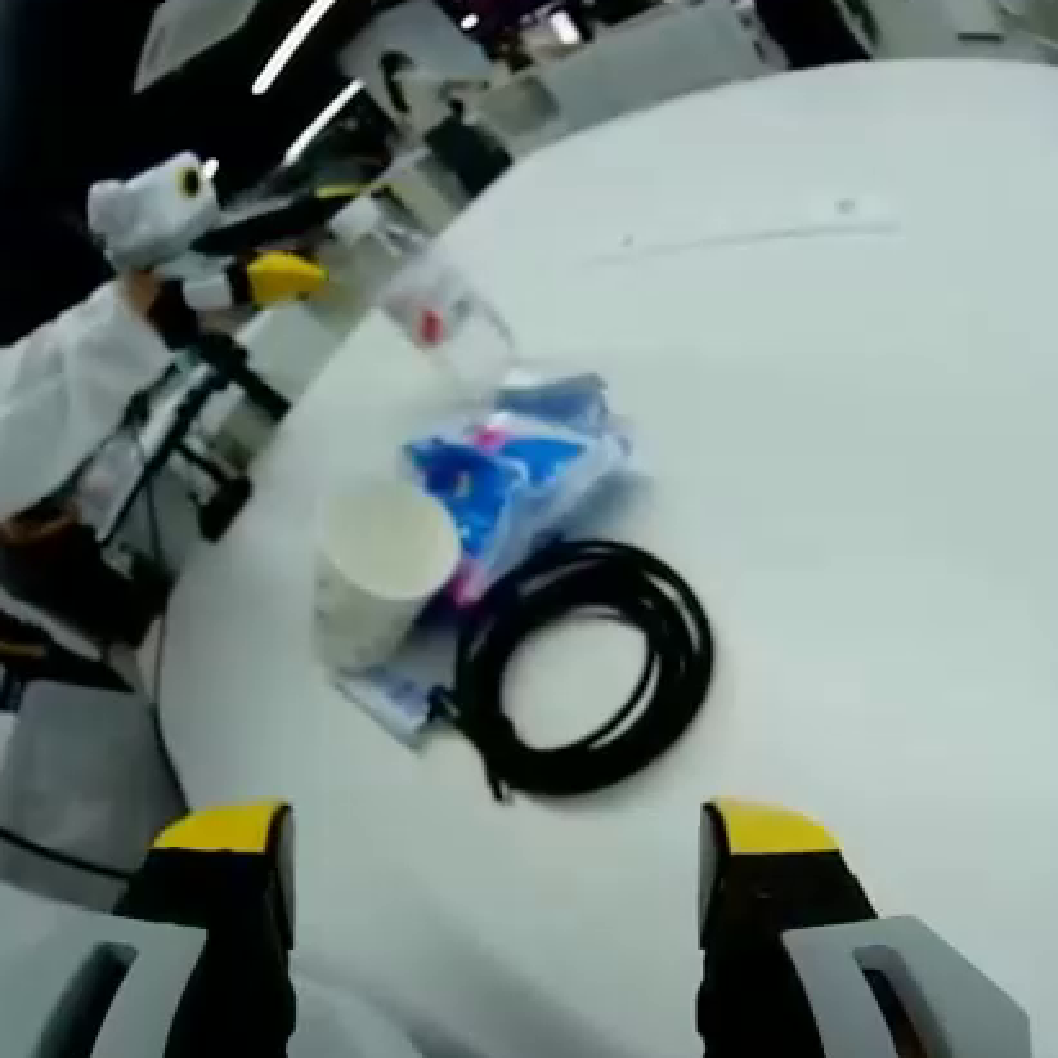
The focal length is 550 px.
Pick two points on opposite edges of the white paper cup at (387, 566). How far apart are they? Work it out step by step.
Physical size ≈ 8.7 cm
Edge pixels: (383, 660), (392, 480)
Size in pixels = √((392 − 383)² + (660 − 480)²) = 180 px
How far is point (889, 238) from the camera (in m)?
0.23
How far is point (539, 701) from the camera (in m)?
0.23
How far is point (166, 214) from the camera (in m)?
0.25
